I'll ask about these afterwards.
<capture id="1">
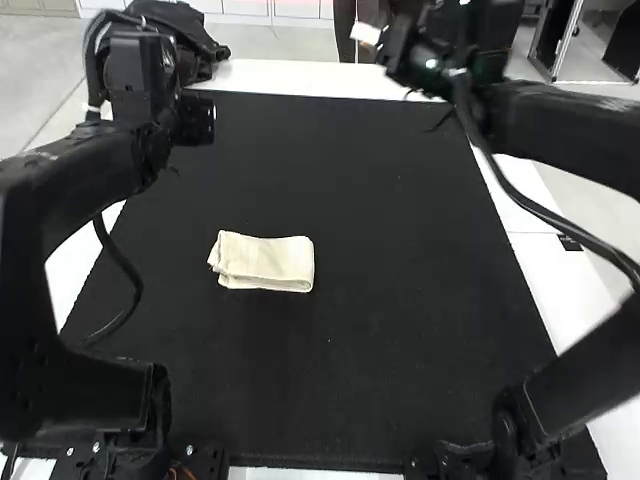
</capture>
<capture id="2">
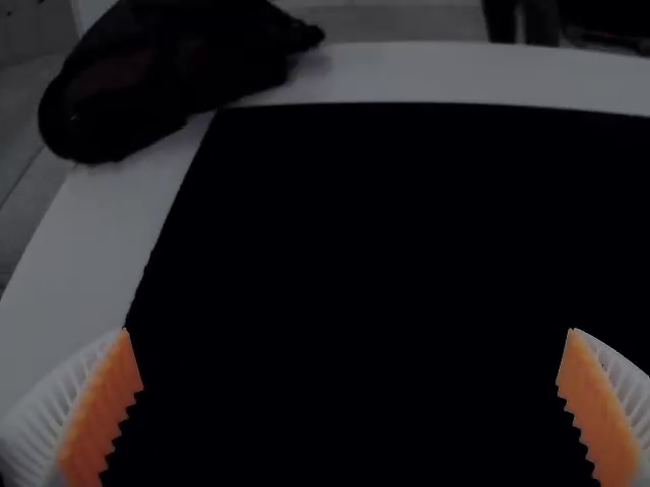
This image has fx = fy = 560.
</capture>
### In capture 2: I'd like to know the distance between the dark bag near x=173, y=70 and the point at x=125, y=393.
0.653 m

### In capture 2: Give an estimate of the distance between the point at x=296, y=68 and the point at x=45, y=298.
0.553 m

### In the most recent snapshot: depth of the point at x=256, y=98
0.803 m

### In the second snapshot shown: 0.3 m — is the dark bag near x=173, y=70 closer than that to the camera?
no

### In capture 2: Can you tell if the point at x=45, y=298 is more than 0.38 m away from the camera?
yes

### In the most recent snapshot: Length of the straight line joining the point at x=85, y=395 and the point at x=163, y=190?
0.597 m

